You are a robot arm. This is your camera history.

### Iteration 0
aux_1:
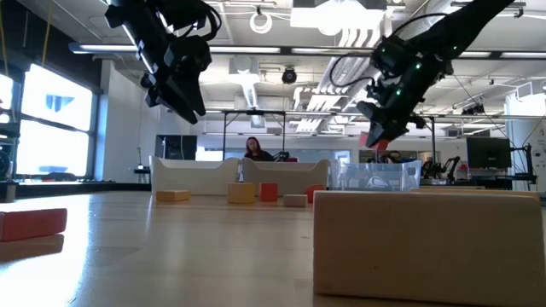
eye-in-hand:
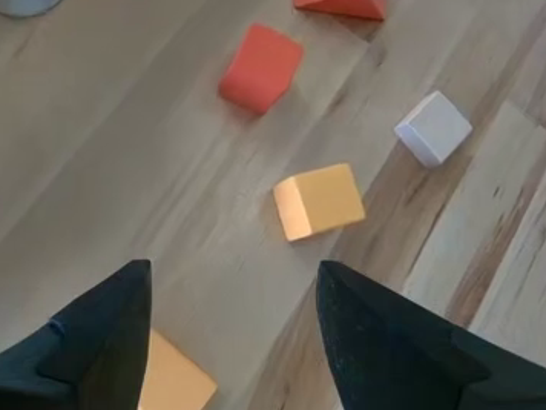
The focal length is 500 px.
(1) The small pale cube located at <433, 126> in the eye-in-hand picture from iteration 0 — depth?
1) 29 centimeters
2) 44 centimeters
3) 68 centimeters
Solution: 1
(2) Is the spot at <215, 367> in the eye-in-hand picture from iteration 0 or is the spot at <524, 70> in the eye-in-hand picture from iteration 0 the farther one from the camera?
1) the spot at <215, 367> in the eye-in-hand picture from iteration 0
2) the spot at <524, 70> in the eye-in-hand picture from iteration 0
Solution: 2

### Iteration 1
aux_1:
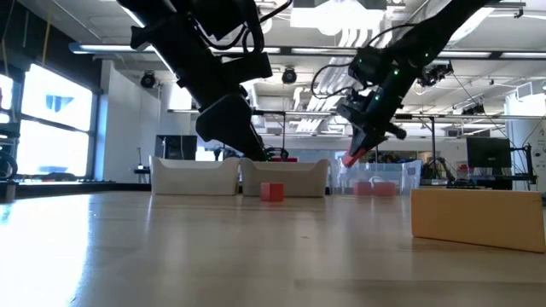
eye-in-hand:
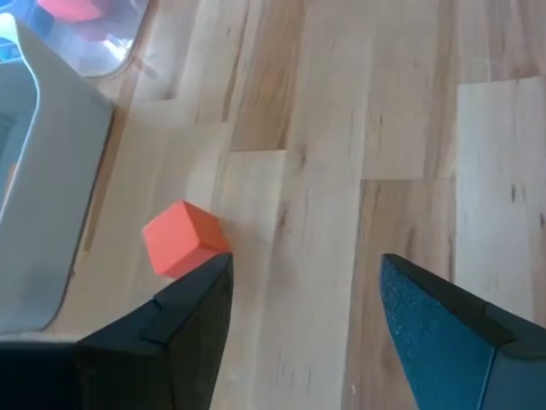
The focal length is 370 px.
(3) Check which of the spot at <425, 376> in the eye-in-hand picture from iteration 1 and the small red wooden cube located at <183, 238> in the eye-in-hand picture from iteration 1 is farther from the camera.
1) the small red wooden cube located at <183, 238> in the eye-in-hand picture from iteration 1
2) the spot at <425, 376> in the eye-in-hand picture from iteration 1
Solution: 1
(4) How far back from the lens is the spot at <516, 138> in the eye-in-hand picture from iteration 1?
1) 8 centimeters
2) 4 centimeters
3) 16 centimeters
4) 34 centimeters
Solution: 3
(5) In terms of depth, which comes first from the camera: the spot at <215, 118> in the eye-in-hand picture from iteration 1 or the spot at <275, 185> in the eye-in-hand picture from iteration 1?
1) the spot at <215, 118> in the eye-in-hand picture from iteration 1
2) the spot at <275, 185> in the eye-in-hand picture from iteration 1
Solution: 2
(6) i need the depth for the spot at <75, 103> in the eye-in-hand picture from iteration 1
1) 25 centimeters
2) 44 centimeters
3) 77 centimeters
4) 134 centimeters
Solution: 1
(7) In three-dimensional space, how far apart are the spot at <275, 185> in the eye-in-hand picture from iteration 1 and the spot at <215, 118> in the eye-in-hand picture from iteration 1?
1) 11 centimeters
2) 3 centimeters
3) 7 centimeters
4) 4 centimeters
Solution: 3
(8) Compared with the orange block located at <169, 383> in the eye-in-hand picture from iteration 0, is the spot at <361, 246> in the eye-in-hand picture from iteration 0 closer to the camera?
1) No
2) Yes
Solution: 1
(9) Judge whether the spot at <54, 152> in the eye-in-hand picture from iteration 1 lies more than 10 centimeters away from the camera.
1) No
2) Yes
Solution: 2
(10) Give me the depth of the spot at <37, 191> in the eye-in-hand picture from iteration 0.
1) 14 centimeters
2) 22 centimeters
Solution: 2
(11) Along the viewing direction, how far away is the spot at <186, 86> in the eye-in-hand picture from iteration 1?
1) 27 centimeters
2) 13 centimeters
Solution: 1
